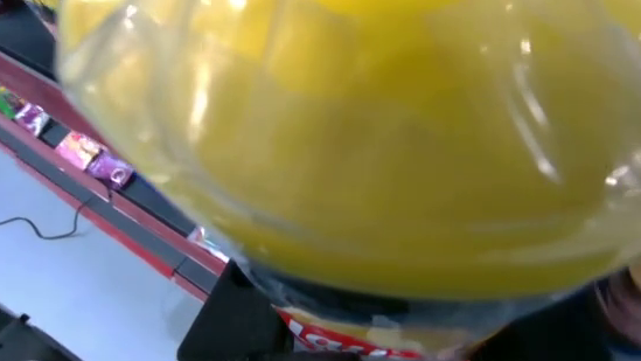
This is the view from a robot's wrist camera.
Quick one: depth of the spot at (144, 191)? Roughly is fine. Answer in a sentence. The camera is separated from the spot at (144, 191) by 3ft.
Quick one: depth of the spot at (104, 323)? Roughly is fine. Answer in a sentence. The camera is separated from the spot at (104, 323) by 4ft.
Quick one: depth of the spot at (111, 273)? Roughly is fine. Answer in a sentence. The camera is separated from the spot at (111, 273) by 4ft.
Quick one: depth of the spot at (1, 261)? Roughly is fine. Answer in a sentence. The camera is separated from the spot at (1, 261) by 4ft.
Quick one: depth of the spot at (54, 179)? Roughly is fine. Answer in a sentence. The camera is separated from the spot at (54, 179) by 5ft.
